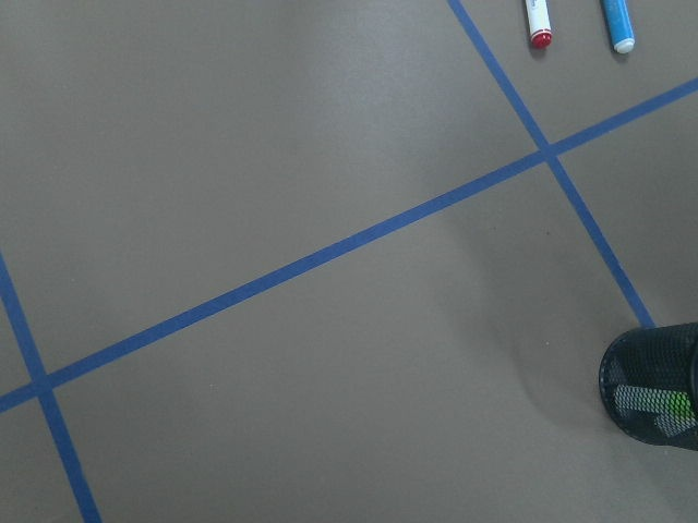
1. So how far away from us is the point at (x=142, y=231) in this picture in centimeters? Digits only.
36.4
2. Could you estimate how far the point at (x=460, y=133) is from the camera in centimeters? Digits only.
39.8
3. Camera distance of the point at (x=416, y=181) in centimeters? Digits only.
38.7
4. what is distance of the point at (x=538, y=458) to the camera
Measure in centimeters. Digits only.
35.1
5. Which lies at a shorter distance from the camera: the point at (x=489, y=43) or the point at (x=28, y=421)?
point at (x=28, y=421)
